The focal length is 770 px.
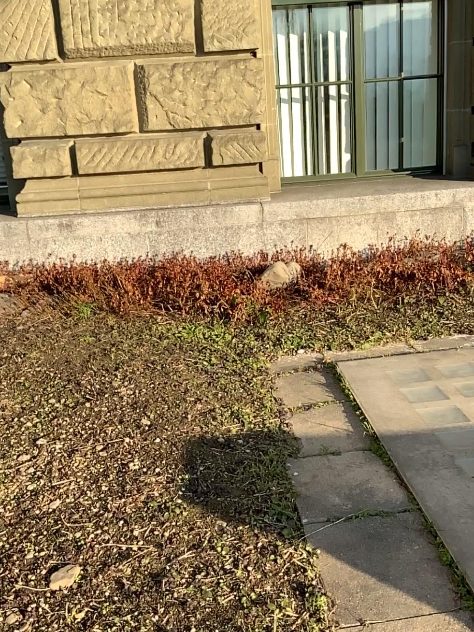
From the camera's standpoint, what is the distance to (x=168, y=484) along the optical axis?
2.84 metres

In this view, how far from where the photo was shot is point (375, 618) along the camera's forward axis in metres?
2.08

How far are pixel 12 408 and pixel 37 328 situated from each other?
1239 mm

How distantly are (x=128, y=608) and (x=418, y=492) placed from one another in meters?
1.08

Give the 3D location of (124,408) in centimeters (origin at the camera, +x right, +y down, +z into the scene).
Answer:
(-51, 43, 354)

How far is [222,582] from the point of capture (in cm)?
224

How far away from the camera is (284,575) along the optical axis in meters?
2.27

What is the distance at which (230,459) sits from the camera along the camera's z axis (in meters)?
3.03

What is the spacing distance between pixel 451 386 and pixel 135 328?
2.01m

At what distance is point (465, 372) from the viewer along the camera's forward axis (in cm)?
366

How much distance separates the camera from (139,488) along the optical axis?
9.25 feet

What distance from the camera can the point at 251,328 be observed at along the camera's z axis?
15.1 ft

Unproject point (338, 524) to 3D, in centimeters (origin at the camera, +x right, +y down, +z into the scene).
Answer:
(34, 69, 253)

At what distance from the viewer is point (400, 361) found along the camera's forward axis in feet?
12.9

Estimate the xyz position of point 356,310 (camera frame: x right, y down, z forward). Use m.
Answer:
(0.75, -0.03, 4.82)
